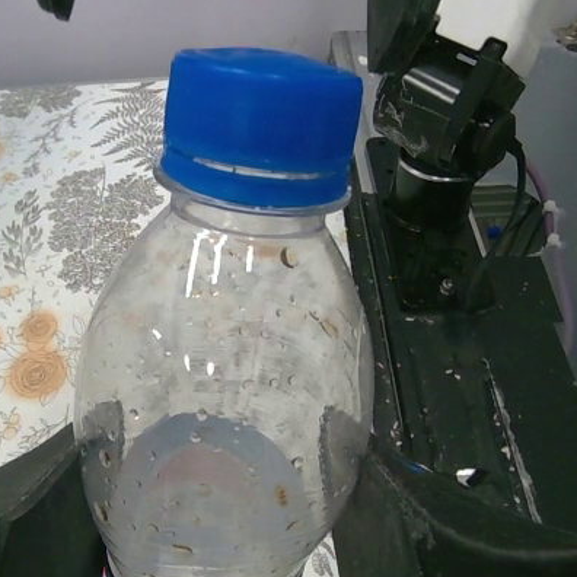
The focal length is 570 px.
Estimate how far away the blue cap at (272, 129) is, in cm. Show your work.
Physical size ≈ 2.8 cm
Endpoints: (166, 115), (354, 141)
Apparent size = √((354 - 166)² + (141 - 115)²) = 190 px
Depth = focal length · physical size / apparent size = 570 · 2.8 / 190 = 8.4 cm
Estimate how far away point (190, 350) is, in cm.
9.2
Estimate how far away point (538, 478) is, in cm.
34.9
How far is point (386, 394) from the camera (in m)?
0.394
